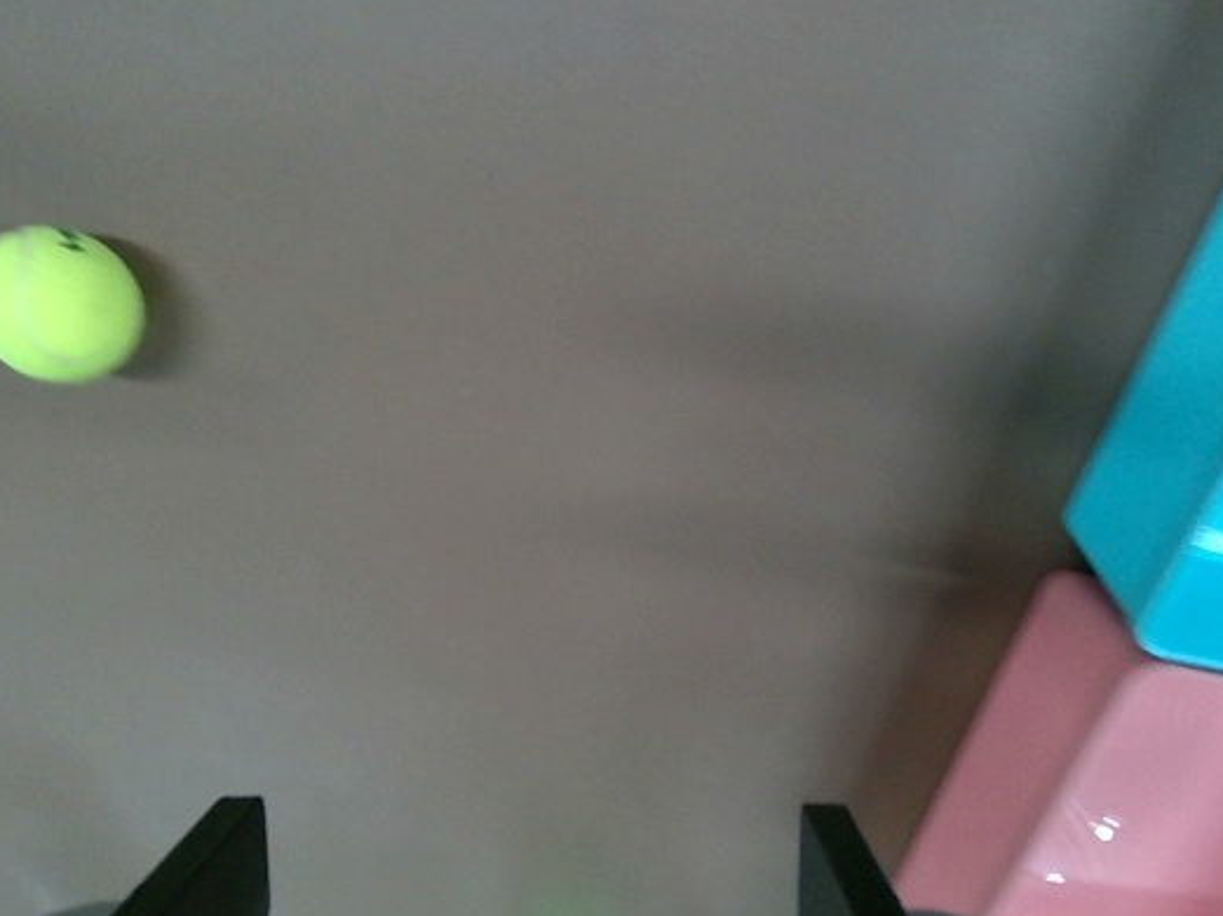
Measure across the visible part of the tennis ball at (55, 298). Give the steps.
True size ≈ 6.4 cm
Edges: (55, 229), (55, 381)
Apparent size = 381 − 229 = 152 px
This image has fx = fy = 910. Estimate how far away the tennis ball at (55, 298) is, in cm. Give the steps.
Depth = focal length × true size / apparent size = 910 × 6.4 / 152 = 38.3 cm
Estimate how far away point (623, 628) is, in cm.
49.7
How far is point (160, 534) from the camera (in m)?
0.475
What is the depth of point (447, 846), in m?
0.567
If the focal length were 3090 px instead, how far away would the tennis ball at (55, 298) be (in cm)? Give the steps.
Depth = focal length × true size / apparent size = 3090 × 6.4 / 152 = 130.1 cm
